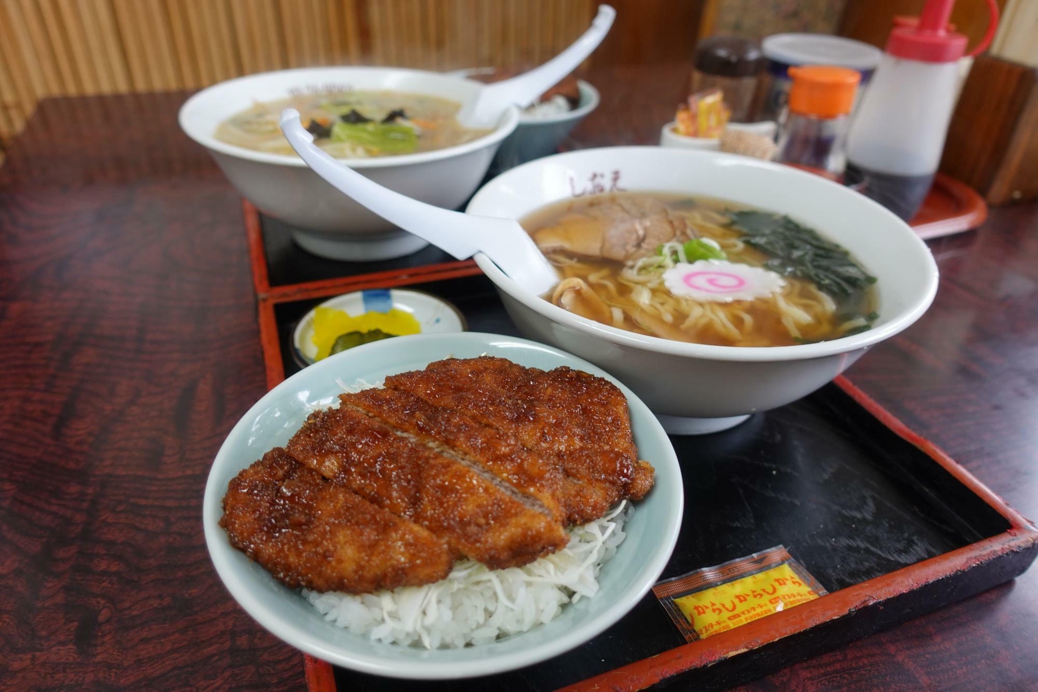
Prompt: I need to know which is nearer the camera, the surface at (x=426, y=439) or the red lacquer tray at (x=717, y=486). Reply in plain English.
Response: I'd say the surface at (x=426, y=439).

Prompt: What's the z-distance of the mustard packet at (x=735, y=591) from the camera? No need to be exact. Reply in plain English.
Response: Its depth is about 0.30 m.

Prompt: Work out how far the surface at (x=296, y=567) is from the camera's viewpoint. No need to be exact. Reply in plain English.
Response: Approximately 0.25 m.

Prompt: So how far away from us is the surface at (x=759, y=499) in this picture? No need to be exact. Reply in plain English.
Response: I'd say 0.34 m.

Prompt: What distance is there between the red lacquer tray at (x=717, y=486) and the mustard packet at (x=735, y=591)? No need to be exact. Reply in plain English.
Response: I get 0.05 m.

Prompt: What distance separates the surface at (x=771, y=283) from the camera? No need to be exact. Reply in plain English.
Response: Depth: 0.41 m.

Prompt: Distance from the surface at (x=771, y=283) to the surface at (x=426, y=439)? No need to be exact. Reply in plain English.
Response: 0.21 m

